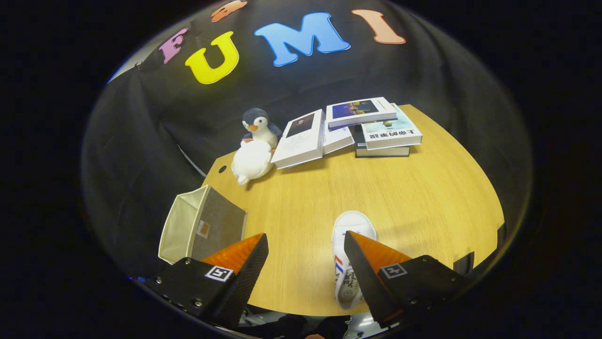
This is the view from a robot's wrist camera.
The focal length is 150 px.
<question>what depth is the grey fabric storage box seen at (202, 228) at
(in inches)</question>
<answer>10.5 in</answer>
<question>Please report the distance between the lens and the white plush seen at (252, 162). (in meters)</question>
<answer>0.484 m</answer>
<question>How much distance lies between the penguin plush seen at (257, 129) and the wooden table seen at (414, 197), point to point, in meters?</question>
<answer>0.552 m</answer>
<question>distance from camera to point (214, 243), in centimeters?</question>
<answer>28.3 cm</answer>
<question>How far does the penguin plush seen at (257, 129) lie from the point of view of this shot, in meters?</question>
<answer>0.527 m</answer>
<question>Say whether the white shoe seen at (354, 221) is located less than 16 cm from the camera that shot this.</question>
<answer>no</answer>
